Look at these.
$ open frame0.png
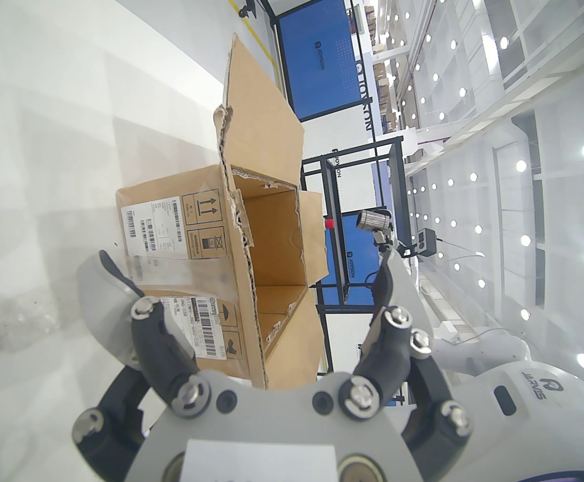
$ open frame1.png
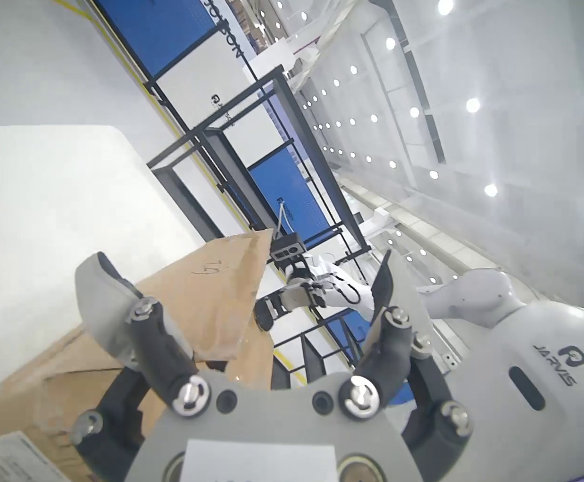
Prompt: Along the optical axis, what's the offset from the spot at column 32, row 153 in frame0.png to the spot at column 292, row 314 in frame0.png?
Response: 19.9 cm.

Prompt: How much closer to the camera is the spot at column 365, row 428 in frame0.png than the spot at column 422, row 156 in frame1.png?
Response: 473.7 cm.

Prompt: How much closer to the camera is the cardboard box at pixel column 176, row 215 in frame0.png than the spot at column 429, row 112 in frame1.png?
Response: 387.4 cm.

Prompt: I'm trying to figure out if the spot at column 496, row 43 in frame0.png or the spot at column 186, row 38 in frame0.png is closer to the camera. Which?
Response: The spot at column 186, row 38 in frame0.png.

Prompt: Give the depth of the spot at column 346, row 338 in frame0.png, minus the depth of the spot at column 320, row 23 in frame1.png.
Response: -53.7 cm.

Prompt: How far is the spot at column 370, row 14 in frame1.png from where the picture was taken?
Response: 380.7 cm.

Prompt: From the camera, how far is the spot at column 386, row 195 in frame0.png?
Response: 306.4 cm.

